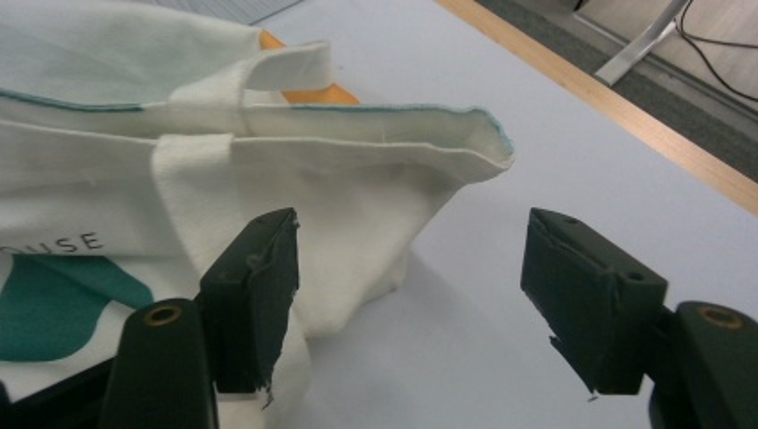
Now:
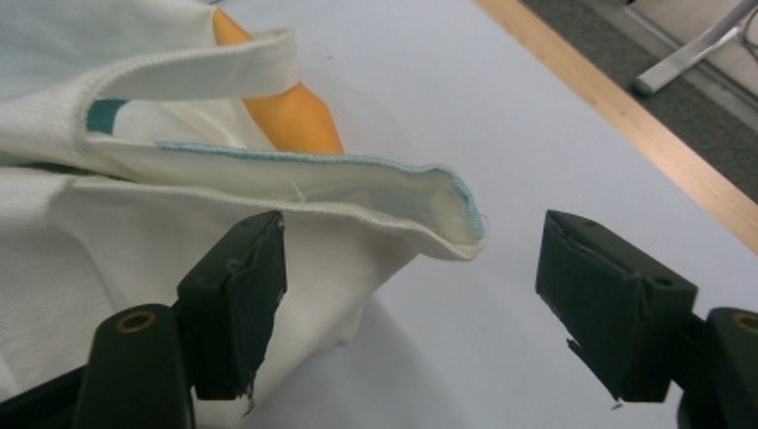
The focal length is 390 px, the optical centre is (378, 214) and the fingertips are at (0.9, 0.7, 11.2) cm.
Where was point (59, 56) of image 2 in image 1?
[131, 80]
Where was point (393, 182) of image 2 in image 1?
[442, 126]
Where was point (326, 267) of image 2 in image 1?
[391, 203]
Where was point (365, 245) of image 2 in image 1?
[420, 183]
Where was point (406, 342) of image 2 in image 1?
[445, 283]
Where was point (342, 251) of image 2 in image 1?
[402, 188]
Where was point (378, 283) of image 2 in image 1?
[428, 217]
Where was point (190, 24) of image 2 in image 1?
[240, 43]
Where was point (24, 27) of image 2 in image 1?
[104, 59]
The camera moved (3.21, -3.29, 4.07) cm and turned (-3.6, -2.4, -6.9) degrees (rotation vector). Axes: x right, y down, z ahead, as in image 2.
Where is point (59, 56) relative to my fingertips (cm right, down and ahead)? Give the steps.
Match in image 1: (131, 80)
Lens distortion: small
Without the rotation = (131, 80) rotated by (3.6, 2.4, 6.9) degrees = (166, 28)
Shift in x = 166 − 59 = 107 px
Pixels from centre = 166 − 378 = -212 px
Depth = (focal length × move right − pixels from centre × move ahead) / shift = (390 × 3.21 − (-212) × 4.07) / 107 = (1251.9 − (-862.84)) / 107 = 2114.74 / 107 = 19.8 cm
Right of the camera ≈ -16.4 cm
Down from the camera ≈ -8.1 cm
From the fingertips = (right, down, depth) − fingertips = (-16.4, -8.1, 19.8) − (0.9, 0.7, 11.2) = (-17.3, -8.8, 8.6) cm
Is that point where the fingertips would close? no
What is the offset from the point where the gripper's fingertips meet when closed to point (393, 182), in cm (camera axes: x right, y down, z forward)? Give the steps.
Match in image 1: (442, 126)
Lens distortion: small
Without the rotation = (442, 126) rotated by (3.6, 2.4, 6.9) degrees = (472, 109)
Shift in x = 472 − 393 = 79 px
Pixels from centre = 472 − 378 = 94 px
Depth = (focal length × move right − pixels from centre × move ahead) / shift = (390 × 3.21 − 94 × 4.07) / 79 = (1251.9 − 382.58) / 79 = 869.32 / 79 = 11.0 cm
Right of the camera = (x − centre x) × depth / focal length = (393 − 378) × 11.0 / 390 = 0.4 cm
Down from the camera = (y − centre y) × depth / focal length = (182 − 214) × 11.0 / 390 = -0.9 cm
From the fingertips = (right, down, depth) − fingertips = (0.4, -0.9, 11.0) − (0.9, 0.7, 11.2) = (-0.5, -1.6, -0.2) cm
Is that point where the fingertips would close? maybe
